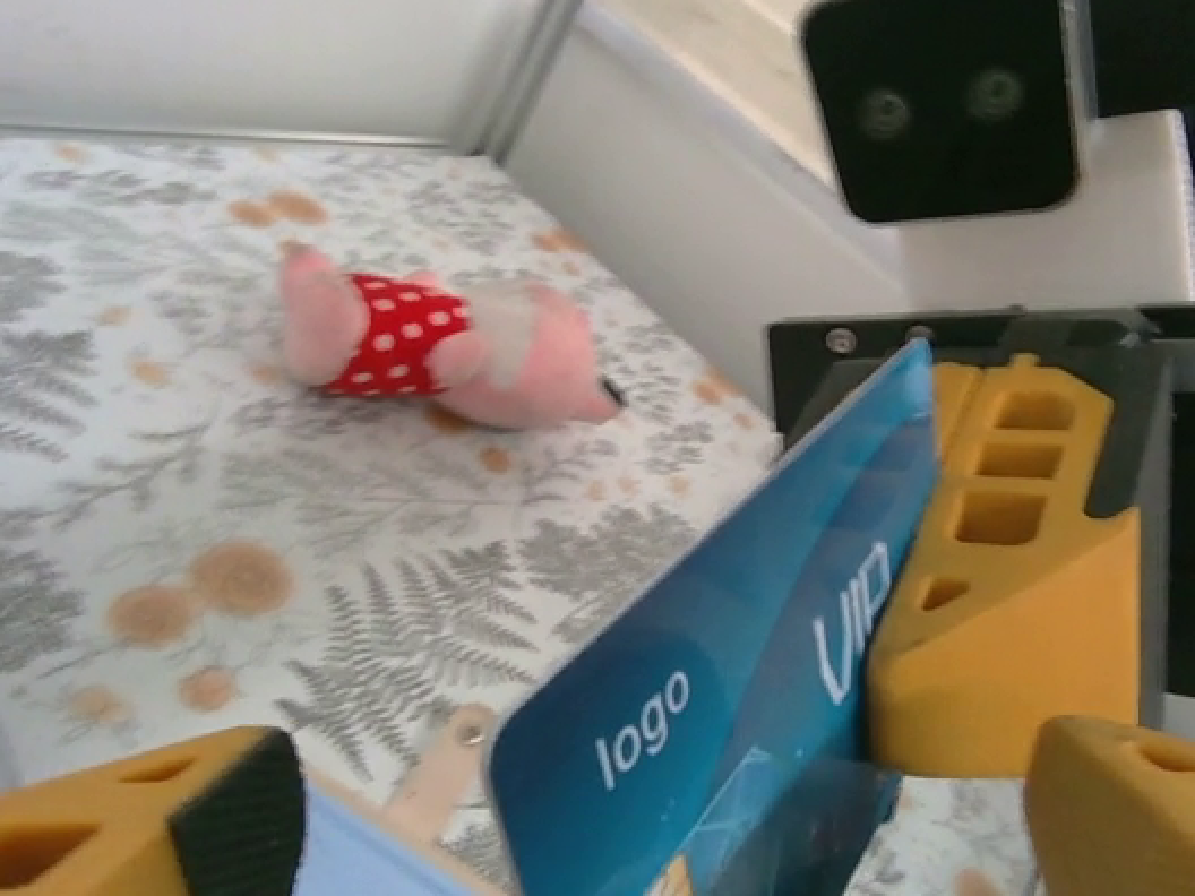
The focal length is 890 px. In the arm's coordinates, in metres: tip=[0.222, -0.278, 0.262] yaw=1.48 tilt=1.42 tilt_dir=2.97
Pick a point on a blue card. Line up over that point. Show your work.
Blue card: at (720, 684)
Going straight down, the gripper lands at: (660, 766)
Gap right in the image ~ -0.005 m (as if seen from straight overhead; perspective puts the point's pixel right of the landing spot)
Gap up in the image ~ -0.007 m (as if seen from straight overhead; perspective puts the point's pixel above the landing spot)
Image right, in the arm's axes = (cos(yaw), sin(yaw)) = (cos(1.48), sin(1.48)) = (0.091, 0.996)
Image up, in the arm's axes = (-sin(yaw), cos(yaw)) = (-0.996, 0.091)
Move = gap right * image right + gap up * image up = -0.005 * (0.091, 0.996) + (-0.007) * (-0.996, 0.091) = (0.007, -0.006) m
Goal = tip + move = (0.222, -0.278) + (0.007, -0.006) = (0.229, -0.284) m
Distance to move = sqrt(0.007**2 + (-0.006)**2) = 0.009 m
Already lined up (within 0.02 m)? 0.009 < 0.02, so yes
